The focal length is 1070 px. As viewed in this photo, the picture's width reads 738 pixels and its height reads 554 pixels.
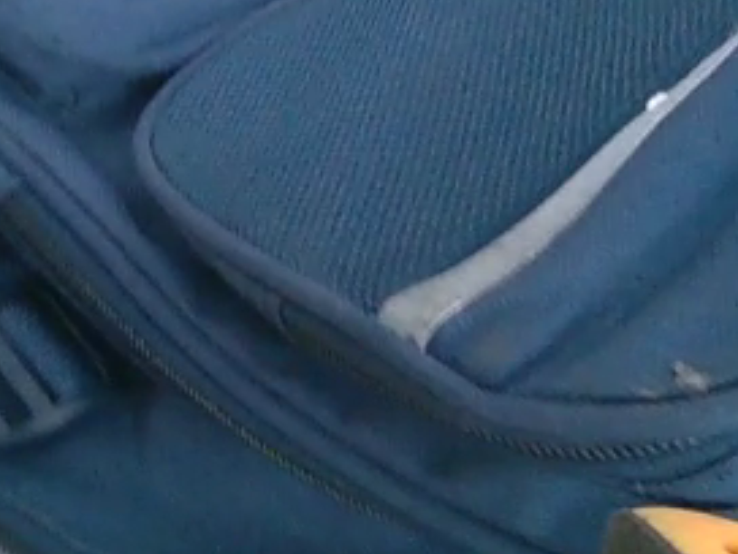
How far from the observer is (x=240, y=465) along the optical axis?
203 millimetres

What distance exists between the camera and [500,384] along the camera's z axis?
15.4cm

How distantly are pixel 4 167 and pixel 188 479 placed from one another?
0.073m

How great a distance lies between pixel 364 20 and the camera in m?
0.221

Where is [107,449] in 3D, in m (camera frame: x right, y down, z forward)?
(-0.052, 0.034, 0.210)

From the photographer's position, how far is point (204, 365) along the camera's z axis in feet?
0.618

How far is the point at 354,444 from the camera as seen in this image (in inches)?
6.91

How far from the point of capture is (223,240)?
18.6 centimetres

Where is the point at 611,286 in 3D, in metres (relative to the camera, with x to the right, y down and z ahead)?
(0.034, 0.001, 0.158)

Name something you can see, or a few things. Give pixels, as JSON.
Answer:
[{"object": "backpack", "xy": [565, 77]}]

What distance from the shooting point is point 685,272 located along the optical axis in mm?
159

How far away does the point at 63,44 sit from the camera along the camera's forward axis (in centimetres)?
23.0
